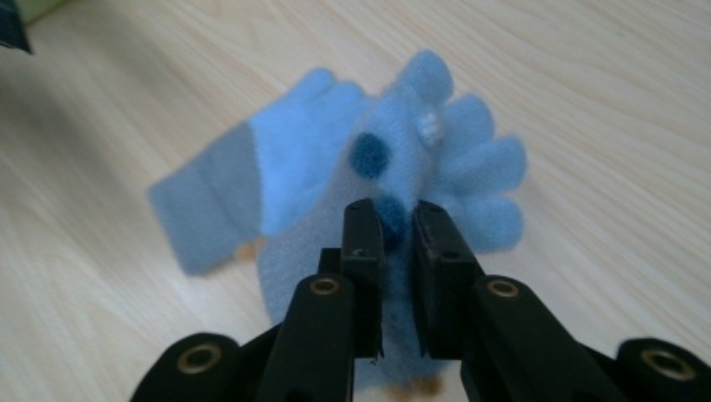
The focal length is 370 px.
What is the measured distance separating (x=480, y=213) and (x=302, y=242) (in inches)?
2.11

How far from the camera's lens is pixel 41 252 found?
19.9 centimetres

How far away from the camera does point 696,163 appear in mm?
195

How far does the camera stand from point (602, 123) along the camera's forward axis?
8.07 inches

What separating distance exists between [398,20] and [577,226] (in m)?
0.162

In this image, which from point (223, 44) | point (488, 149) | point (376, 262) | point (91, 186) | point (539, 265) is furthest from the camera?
point (223, 44)

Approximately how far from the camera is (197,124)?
21.8cm

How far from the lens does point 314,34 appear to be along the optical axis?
23.3cm

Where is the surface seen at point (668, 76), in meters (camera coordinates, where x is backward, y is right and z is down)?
(-0.211, 0.182, -0.073)

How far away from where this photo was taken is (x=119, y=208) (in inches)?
8.06

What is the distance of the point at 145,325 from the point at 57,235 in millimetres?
75

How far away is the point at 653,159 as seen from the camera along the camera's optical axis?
19.7cm

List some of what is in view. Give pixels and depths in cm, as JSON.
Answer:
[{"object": "flat glove", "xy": [243, 193], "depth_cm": 18.9}, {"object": "held glove", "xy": [436, 159], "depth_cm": 10.5}]

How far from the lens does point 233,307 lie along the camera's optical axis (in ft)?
0.611

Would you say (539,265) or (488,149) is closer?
(488,149)

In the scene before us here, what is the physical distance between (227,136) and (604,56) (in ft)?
0.742

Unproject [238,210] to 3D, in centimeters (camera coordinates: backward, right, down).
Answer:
(-18.6, -5.9, 0.5)

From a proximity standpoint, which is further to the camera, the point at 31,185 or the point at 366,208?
the point at 31,185
